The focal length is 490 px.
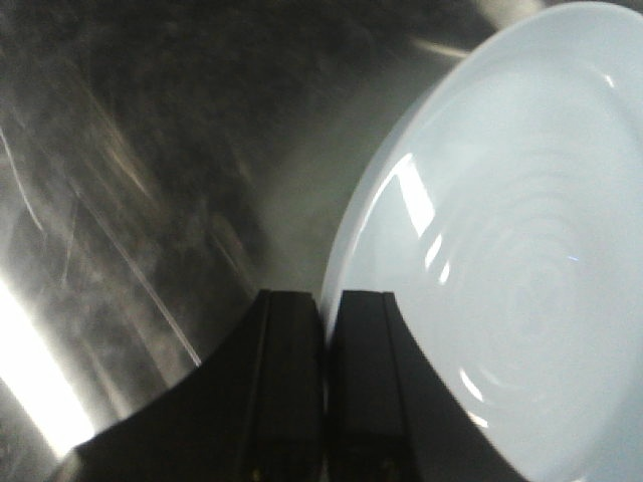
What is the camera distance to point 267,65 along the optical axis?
6.73 inches

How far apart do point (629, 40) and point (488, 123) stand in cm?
4.3

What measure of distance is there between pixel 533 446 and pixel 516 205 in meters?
0.081

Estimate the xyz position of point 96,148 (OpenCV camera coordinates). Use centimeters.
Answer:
(-6.8, -2.2, 16.0)

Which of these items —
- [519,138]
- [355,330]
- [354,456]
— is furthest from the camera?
[519,138]

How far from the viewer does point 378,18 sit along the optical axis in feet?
0.591

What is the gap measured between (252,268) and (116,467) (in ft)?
0.400

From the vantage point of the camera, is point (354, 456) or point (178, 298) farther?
point (178, 298)

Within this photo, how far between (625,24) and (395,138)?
68 millimetres

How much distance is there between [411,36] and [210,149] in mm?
85

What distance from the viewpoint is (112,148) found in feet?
0.528

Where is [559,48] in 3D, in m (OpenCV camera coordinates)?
(0.069, -0.047, 0.138)

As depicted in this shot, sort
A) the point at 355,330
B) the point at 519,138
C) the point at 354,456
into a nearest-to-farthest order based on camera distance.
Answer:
1. the point at 354,456
2. the point at 355,330
3. the point at 519,138

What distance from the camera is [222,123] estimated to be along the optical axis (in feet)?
0.554

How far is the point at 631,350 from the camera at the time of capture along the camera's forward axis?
0.168m

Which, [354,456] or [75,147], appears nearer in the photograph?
[354,456]

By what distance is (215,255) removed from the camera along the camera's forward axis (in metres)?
0.174

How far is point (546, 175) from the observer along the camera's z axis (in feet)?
0.514

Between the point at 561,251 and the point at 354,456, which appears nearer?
the point at 354,456

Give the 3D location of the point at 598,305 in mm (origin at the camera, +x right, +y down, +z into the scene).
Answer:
(95, 29, 165)

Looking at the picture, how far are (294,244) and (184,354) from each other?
0.055m

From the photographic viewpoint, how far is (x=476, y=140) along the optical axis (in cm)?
14.7

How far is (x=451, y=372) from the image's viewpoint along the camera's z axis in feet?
0.503
